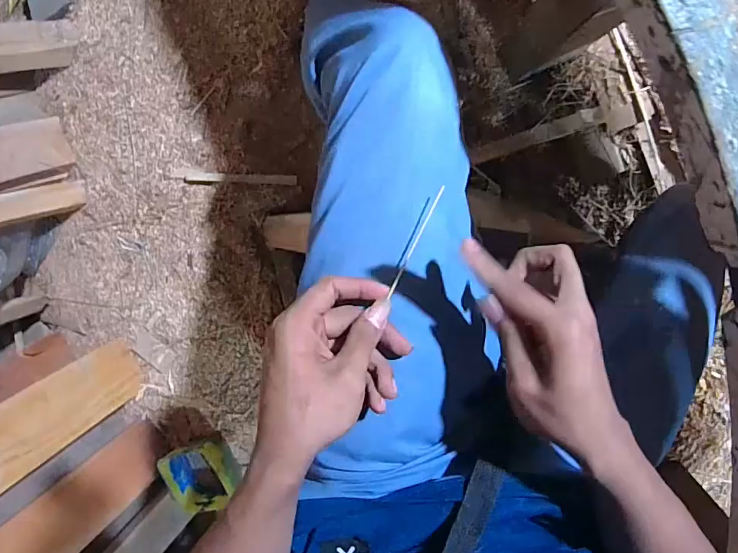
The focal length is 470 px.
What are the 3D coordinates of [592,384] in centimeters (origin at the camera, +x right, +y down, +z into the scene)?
(14.2, 7.0, 27.1)

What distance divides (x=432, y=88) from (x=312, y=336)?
0.210 meters

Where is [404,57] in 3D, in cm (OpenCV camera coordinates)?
(2.9, -17.2, 34.1)

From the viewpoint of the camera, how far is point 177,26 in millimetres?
773

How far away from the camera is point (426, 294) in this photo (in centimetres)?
34.9

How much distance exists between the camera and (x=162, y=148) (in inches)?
31.36

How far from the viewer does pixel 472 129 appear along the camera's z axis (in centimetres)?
73.4

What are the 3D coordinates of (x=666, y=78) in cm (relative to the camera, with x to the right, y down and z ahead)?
(20.5, -13.3, 25.5)

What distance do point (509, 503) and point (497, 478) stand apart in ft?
0.075

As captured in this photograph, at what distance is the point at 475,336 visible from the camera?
381 millimetres

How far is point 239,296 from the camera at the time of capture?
2.692 ft

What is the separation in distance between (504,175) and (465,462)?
509mm

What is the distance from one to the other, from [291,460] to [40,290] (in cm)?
91.9

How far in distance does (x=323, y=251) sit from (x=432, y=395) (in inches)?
5.41

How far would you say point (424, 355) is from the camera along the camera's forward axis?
34.3cm

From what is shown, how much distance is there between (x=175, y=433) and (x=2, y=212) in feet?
1.848

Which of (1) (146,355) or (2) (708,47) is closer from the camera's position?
(2) (708,47)

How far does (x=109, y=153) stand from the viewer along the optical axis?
0.802 m

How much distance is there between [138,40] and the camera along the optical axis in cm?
77.8
